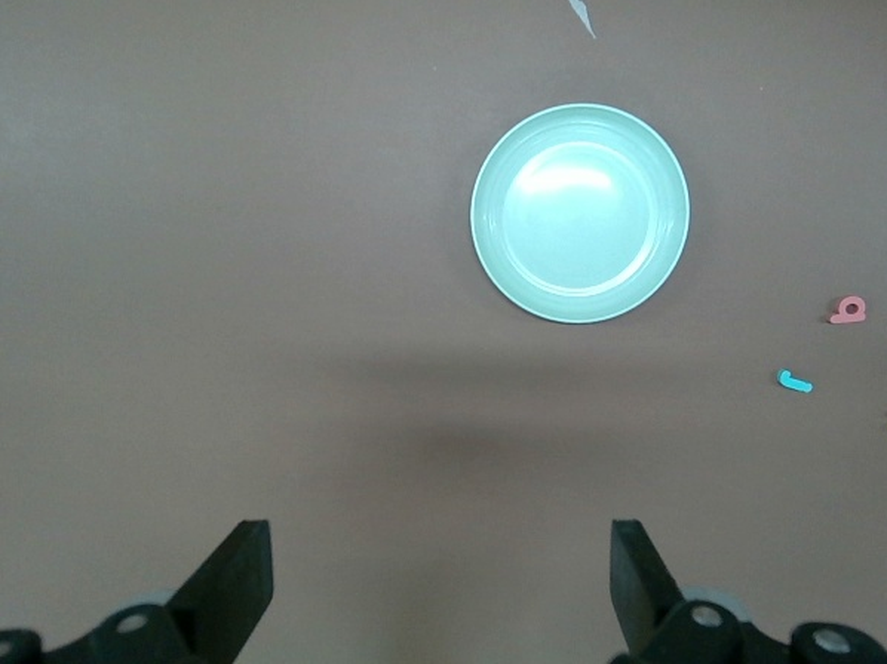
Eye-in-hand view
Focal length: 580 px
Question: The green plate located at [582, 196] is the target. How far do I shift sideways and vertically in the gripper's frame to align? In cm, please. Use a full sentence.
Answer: To center the green plate located at [582, 196] on the tool axis, the gripper moves 10.5 cm to the right and 13.9 cm up.

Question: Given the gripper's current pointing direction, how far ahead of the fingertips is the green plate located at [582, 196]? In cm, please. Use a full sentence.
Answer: Depth-wise, along the approach, the green plate located at [582, 196] lies in front of the fingers by 38.5 cm.

